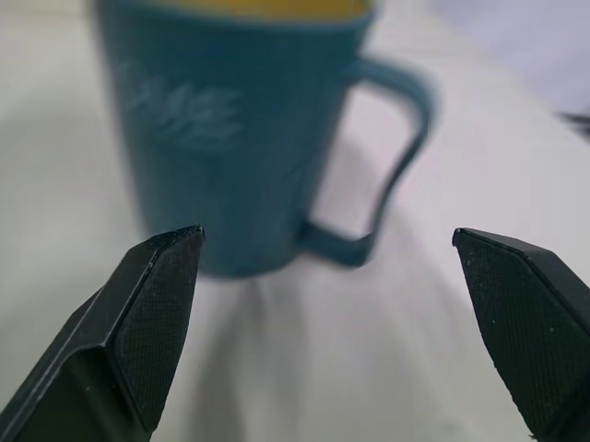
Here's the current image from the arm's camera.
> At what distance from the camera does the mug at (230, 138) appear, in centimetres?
9.2 centimetres.
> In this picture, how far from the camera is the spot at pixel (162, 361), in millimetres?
72 millimetres.
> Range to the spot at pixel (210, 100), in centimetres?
8.3 centimetres.
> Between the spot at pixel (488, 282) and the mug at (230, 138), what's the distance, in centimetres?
7.1 centimetres.
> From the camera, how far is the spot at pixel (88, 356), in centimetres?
5.6 centimetres.
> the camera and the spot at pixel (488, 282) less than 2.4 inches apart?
No.
